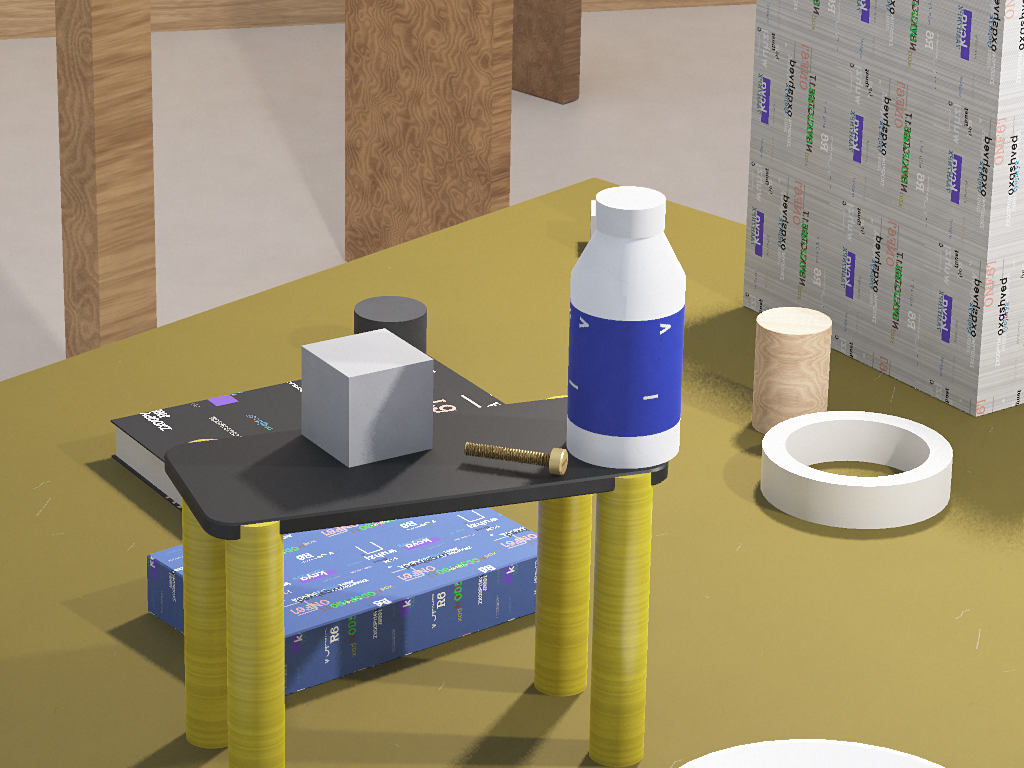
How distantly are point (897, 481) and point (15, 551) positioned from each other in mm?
450

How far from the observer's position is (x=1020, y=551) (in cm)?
184.4

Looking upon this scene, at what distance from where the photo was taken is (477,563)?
5.728 feet

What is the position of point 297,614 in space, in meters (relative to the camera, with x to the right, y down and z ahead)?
(-0.100, 0.107, 1.691)

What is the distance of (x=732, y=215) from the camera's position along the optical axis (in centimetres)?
466.6

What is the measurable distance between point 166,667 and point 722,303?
56.7 cm

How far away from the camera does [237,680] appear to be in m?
1.55

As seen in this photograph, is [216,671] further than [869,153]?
No

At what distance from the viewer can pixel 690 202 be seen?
4.71 meters

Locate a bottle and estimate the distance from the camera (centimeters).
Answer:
[626, 336], 155.4 centimeters

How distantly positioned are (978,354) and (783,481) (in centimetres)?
17.5

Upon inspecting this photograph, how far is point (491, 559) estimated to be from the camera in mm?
1750

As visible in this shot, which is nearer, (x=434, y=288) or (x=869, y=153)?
(x=869, y=153)

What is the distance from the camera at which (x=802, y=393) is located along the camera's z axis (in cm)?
196.2

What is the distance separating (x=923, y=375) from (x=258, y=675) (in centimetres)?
60.9

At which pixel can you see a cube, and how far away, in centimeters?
[367,397], 156.6 centimeters

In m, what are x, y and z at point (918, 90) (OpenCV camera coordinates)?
(0.222, -0.161, 1.986)

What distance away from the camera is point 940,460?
6.198 ft
